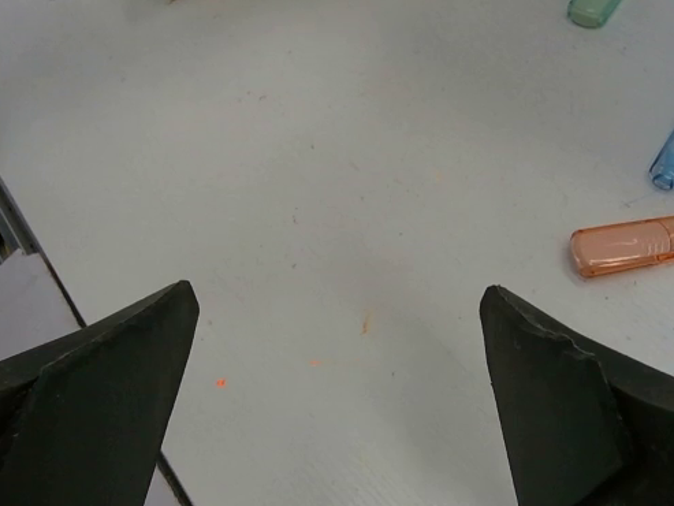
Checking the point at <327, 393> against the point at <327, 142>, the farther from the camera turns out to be the point at <327, 142>.
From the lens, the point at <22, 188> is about 45.2cm away.
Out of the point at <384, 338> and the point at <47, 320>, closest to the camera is the point at <384, 338>.
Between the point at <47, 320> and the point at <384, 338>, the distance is 24.9cm.
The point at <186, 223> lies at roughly 38.8cm from the camera.
